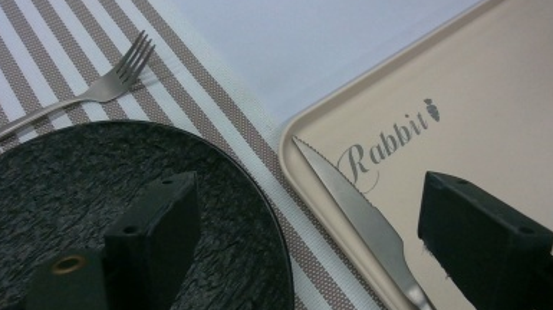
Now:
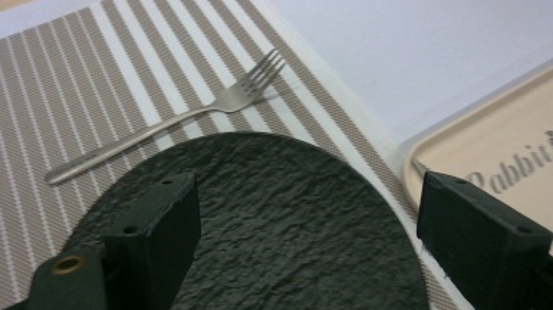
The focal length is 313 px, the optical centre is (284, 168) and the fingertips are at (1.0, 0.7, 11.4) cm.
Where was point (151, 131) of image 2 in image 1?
[13, 127]
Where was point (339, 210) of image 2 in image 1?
[209, 194]
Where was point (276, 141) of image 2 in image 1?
[143, 128]
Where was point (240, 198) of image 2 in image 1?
[106, 192]
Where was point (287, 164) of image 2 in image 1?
[155, 151]
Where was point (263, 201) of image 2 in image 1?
[131, 193]
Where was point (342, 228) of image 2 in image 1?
[211, 213]
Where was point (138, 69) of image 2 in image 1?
out of view
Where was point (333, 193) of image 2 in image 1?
[205, 176]
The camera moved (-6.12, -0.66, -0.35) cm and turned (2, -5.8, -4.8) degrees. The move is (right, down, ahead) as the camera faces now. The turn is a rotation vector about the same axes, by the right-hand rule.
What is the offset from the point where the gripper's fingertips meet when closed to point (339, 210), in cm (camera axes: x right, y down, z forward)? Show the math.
Same point in image 1: (209, 194)
Lens distortion: small
Corrected for the turn = (209, 194) rotated by (-2, 5.8, 4.8) degrees = (239, 199)
Shift in x = 239 - 339 = -100 px
Pixels from centre = 239 - 284 = -45 px
Depth = (focal length * move right - pixels from centre * move ahead) / shift = (313 * (-6.12) - (-45) * (-0.35)) / (-100) = (-1915.56 - 15.75) / (-100) = -1931.31 / (-100) = 19.3 cm
Right of the camera = (x - centre x) * depth / focal length = (339 - 284) * 19.3 / 313 = 3.4 cm
Down from the camera = (y - centre y) * depth / focal length = (210 - 168) * 19.3 / 313 = 2.6 cm
From the fingertips = (right, down, depth) - fingertips = (3.4, 2.6, 19.3) - (1.0, 0.7, 11.4) = (2.4, 1.9, 7.9) cm
Would the fingertips close on that exact spot? no
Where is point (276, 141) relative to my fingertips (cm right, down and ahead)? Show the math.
Same point in image 1: (143, 128)
Lens distortion: small
Corrected for the turn = (143, 128) rotated by (-2, 5.8, 4.8) degrees = (183, 131)
Shift in x = 183 - 276 = -93 px
Pixels from centre = 183 - 284 = -101 px
Depth = (focal length * move right - pixels from centre * move ahead) / shift = (313 * (-6.12) - (-101) * (-0.35)) / (-93) = (-1915.56 - 35.35) / (-93) = -1950.91 / (-93) = 21.0 cm
Right of the camera = (x - centre x) * depth / focal length = (276 - 284) * 21.0 / 313 = -0.5 cm
Down from the camera = (y - centre y) * depth / focal length = (141 - 168) * 21.0 / 313 = -1.8 cm
From the fingertips = (right, down, depth) - fingertips = (-0.5, -1.8, 21.0) - (1.0, 0.7, 11.4) = (-1.5, -2.5, 9.6) cm
Would the fingertips close on that exact spot? no
